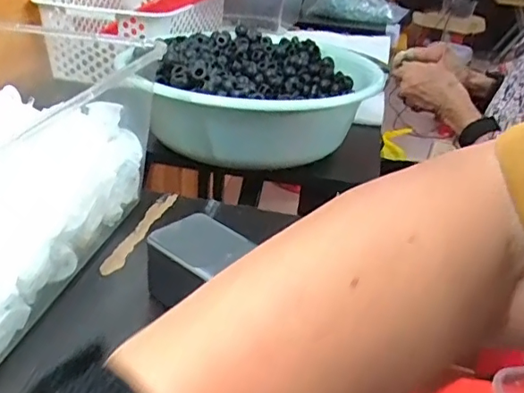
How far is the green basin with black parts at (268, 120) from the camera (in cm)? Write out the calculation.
Opposite edges: (154, 136), (386, 74)
True size ~ 28.7 cm
Size in pixels = sqrt((386 - 154)**2 + (136 - 74)**2) = 240 px
Focal length ~ 550 px
Distance from the camera = focal length * true size / size in pixels = 550 * 28.7 / 240 = 65.8 cm
